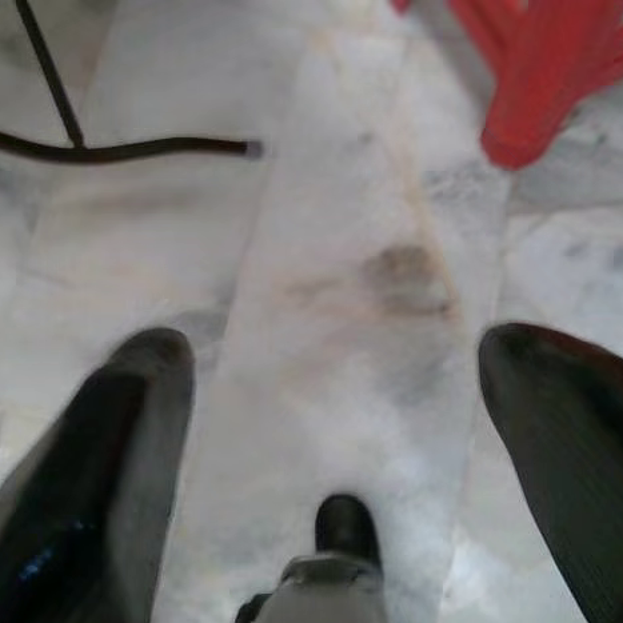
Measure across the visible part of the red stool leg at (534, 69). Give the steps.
Physical size ≈ 7.9 cm
Edge pixels: (507, 57), (582, 90)
Apparent size = √((582 - 507)² + (90 - 57)²) = 82 px
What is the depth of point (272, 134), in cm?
72.9
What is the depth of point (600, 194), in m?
0.633
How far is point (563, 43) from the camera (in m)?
0.460
